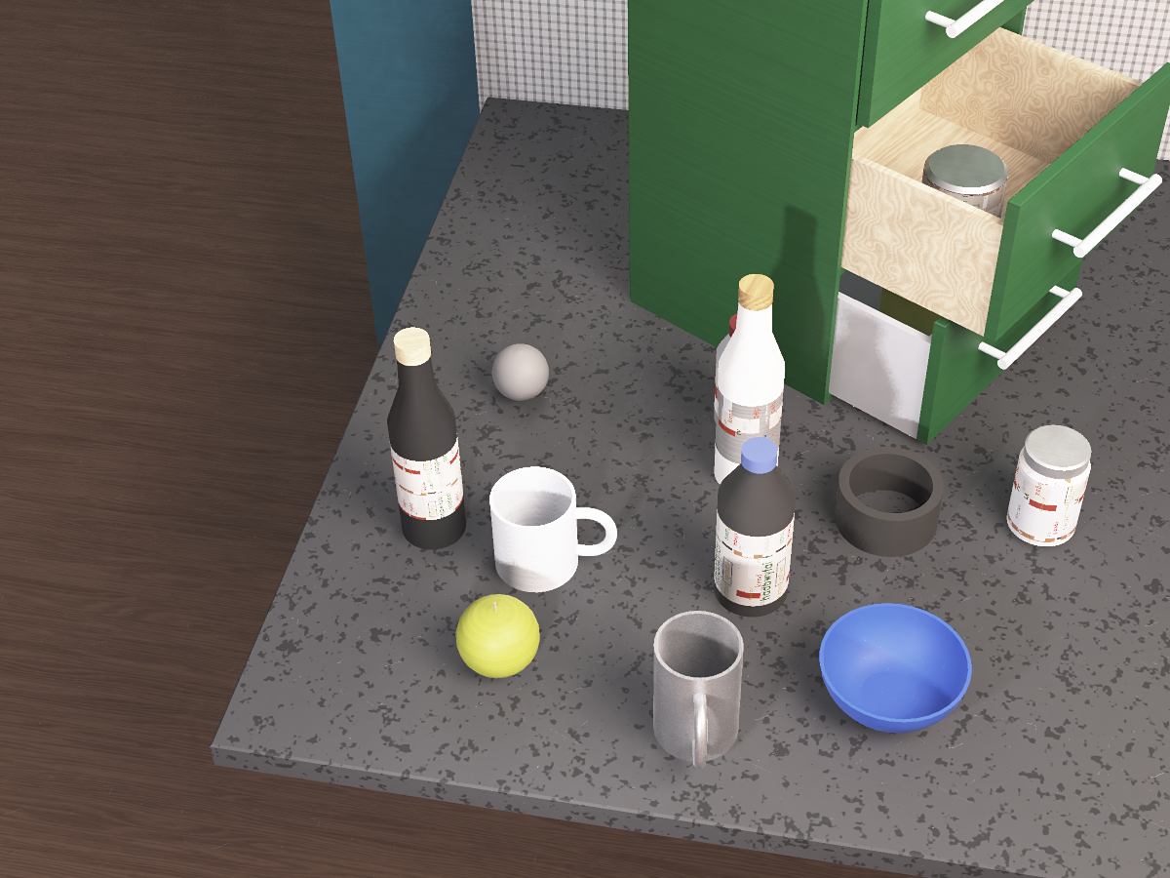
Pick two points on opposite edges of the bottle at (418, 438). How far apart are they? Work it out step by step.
True size ≈ 5.8 cm
Opposite edges: (390, 442), (456, 434)
Apparent size = sqrt((456 - 390)^2 + (442 - 434)^2) = 66 px
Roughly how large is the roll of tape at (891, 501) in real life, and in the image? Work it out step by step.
True size ≈ 9.1 cm
Opposite edges: (838, 493), (939, 510)
Apparent size = sqrt((939 - 838)^2 + (510 - 493)^2) = 102 px
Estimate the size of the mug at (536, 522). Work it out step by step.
True size ≈ 10.7 cm
Opposite edges: (502, 477), (574, 572)
Apparent size = sqrt((574 - 502)^2 + (572 - 477)^2) = 119 px
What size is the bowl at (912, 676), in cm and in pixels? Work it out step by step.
True size ≈ 12.3 cm
Opposite edges: (825, 633), (960, 700)
Apparent size = sqrt((960 - 825)^2 + (700 - 633)^2) = 151 px
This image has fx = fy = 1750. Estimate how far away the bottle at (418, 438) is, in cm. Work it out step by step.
Distance = focal length * true size / apparent size = 1750 * 5.8 / 66 = 153.8 cm
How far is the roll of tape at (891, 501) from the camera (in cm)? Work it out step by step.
Distance = focal length * true size / apparent size = 1750 * 9.1 / 102 = 156.1 cm
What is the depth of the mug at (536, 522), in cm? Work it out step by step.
Distance = focal length * true size / apparent size = 1750 * 10.7 / 119 = 157.4 cm
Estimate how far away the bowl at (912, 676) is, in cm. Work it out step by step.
Distance = focal length * true size / apparent size = 1750 * 12.3 / 151 = 142.5 cm
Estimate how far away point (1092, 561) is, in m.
1.590
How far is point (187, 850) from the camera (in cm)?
236.0
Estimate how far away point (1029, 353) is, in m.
1.794
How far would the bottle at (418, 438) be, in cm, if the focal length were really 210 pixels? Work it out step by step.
Distance = focal length * true size / apparent size = 210 * 5.8 / 66 = 18.5 cm
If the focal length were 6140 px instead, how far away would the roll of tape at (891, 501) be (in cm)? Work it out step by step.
Distance = focal length * true size / apparent size = 6140 * 9.1 / 102 = 547.8 cm
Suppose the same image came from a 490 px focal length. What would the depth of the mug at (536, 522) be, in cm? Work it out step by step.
Distance = focal length * true size / apparent size = 490 * 10.7 / 119 = 44.1 cm
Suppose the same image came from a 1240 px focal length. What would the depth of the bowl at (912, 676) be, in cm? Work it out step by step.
Distance = focal length * true size / apparent size = 1240 * 12.3 / 151 = 101.0 cm
